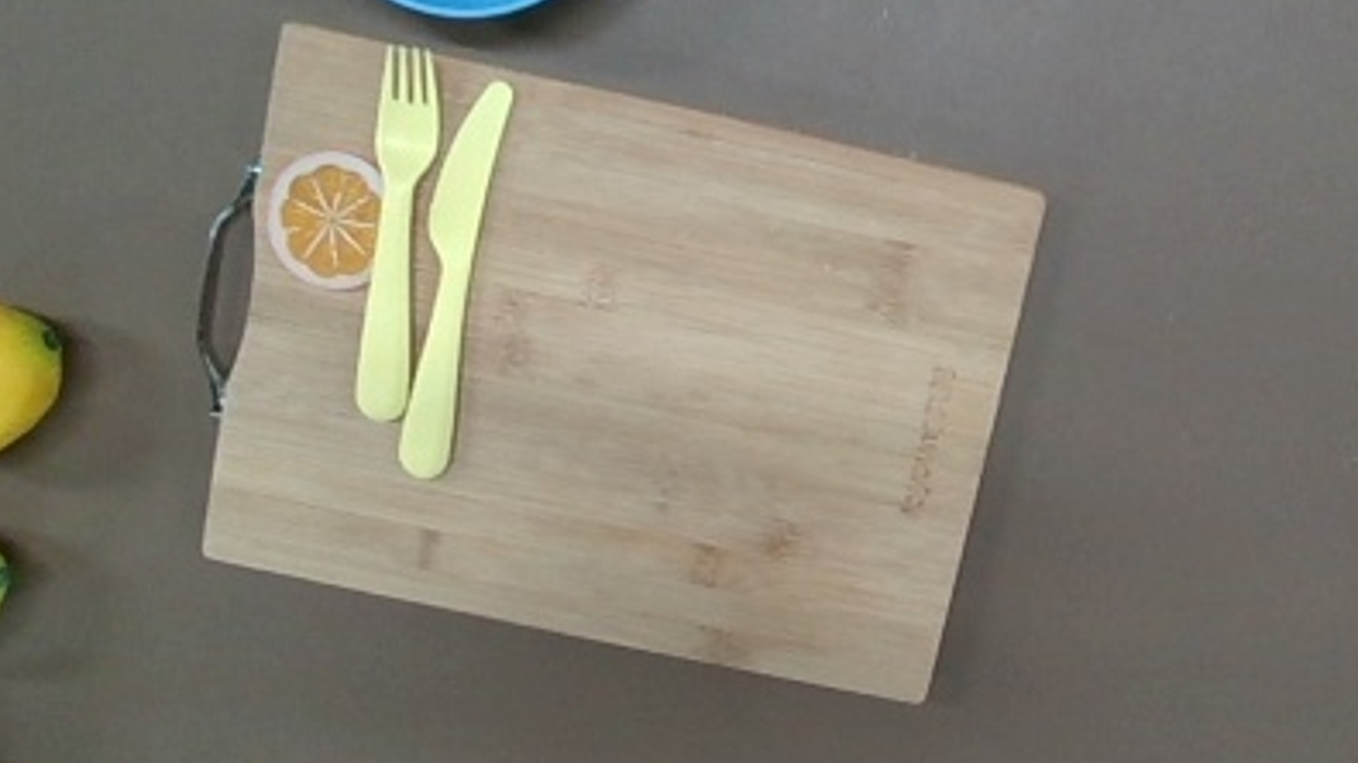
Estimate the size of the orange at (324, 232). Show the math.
Actual size ≈ 5.7 cm
Endpoints: (324, 152), (324, 286)
Size in the image = 286 - 152 = 134 px
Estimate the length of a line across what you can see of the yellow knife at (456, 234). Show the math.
Actual size ≈ 16.8 cm
Endpoints: (416, 475), (481, 92)
Size in the image = √((481 - 416)² + (475 - 92)²) = 388 px
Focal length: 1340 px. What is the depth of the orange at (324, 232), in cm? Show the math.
Distance = focal length · actual size / size in the image = 1340 · 5.7 / 134 = 57.0 cm
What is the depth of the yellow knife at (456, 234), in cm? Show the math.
Distance = focal length · actual size / size in the image = 1340 · 16.8 / 388 = 58.0 cm
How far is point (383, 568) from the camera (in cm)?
59.3
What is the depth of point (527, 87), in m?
0.561
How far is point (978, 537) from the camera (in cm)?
61.1
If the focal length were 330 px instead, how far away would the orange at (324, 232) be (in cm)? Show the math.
Distance = focal length · actual size / size in the image = 330 · 5.7 / 134 = 14.0 cm
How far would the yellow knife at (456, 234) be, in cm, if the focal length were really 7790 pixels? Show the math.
Distance = focal length · actual size / size in the image = 7790 · 16.8 / 388 = 337.3 cm
